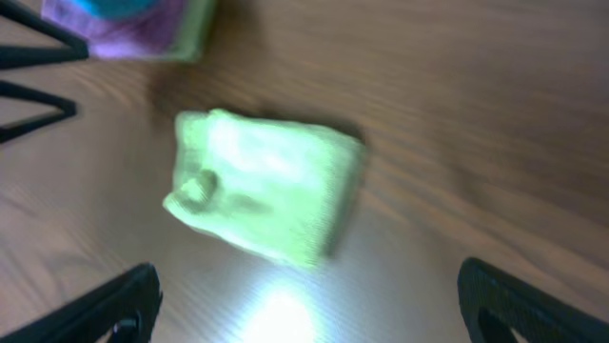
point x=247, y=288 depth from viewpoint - 27.9 centimeters
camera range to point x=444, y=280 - 22.5 centimeters
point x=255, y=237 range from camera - 24.3 centimeters
